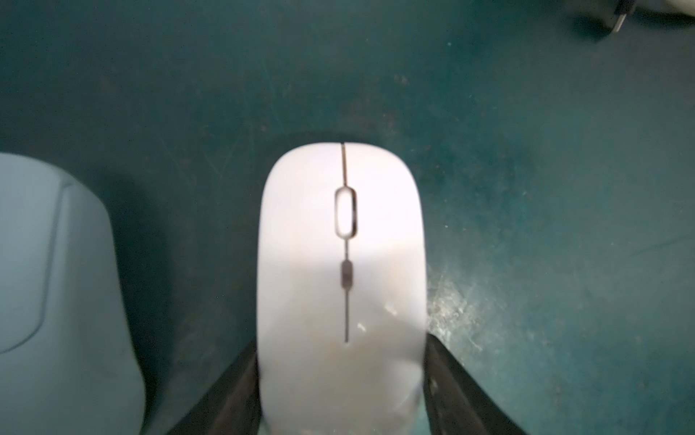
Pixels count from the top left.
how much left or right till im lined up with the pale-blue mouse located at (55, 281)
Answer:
8.0 cm left to line up with the pale-blue mouse located at (55, 281).
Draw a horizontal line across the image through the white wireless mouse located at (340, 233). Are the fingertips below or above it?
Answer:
The fingertips appear below the white wireless mouse located at (340, 233) in the image.
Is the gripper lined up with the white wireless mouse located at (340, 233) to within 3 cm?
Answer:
no
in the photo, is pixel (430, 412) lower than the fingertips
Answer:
Yes.
